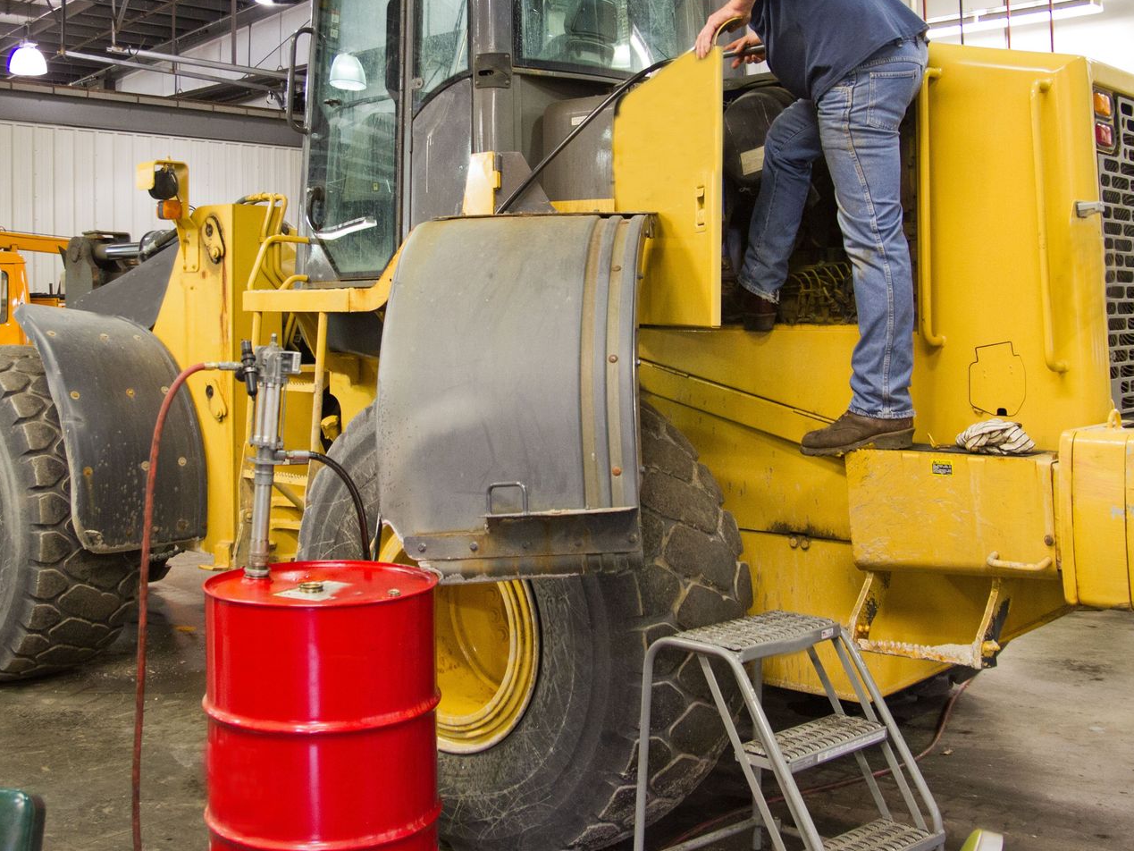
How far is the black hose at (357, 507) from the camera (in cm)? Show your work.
Edge pixels: (313, 452), (372, 560)
Actual size ≈ 30.5 cm
Apparent size = √((372 - 313)² + (560 - 452)²) = 123 px
Focal length ≈ 1300 px
Depth = focal length × actual size / apparent size = 1300 × 30.5 / 123 = 322.4 cm
